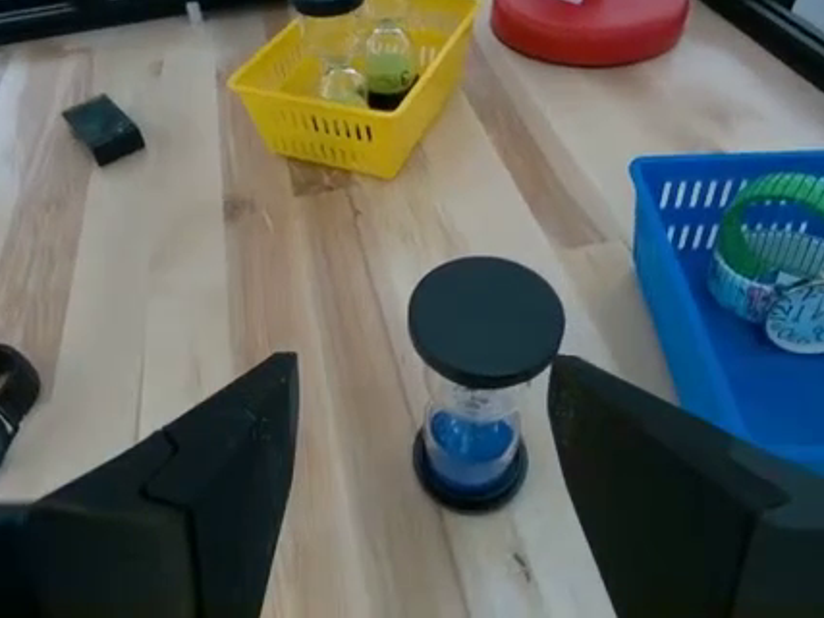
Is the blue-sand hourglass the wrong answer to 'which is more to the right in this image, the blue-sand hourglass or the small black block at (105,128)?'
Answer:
no
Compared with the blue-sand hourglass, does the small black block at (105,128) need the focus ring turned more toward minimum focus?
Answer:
no
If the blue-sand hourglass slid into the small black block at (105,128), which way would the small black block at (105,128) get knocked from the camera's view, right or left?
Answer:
left
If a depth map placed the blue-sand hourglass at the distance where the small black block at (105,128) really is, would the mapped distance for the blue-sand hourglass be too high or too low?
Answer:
too high
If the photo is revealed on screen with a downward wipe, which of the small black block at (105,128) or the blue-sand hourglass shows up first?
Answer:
the small black block
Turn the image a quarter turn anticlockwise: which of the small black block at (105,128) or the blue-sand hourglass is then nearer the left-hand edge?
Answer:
the small black block
